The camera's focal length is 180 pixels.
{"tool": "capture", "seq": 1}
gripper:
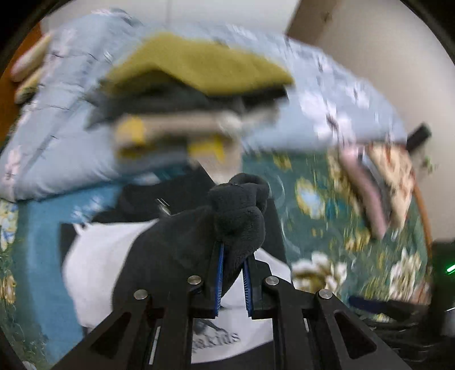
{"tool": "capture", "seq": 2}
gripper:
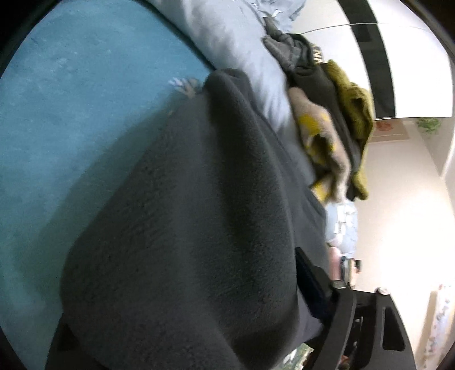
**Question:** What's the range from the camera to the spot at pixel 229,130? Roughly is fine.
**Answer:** 0.11 metres.

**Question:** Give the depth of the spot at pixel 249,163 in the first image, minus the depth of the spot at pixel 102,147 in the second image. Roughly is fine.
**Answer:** 0.27 metres.

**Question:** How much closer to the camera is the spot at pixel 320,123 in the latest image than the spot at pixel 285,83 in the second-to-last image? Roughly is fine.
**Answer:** 0.08 metres.

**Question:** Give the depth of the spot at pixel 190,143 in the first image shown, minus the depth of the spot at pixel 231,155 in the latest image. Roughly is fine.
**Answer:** 0.18 metres.

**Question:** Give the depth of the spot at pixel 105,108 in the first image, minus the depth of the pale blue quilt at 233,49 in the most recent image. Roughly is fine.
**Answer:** 0.13 metres.

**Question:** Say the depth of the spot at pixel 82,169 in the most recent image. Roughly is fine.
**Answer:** 0.07 metres.

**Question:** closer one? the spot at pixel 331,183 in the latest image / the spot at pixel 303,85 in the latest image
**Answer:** The spot at pixel 303,85 in the latest image.

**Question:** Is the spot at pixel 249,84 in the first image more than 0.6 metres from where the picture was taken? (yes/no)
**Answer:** No.

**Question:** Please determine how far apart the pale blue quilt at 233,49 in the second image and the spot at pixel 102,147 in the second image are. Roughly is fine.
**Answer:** 0.16 metres.

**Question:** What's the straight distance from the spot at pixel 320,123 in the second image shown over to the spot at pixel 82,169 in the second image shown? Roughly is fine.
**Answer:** 0.26 metres.

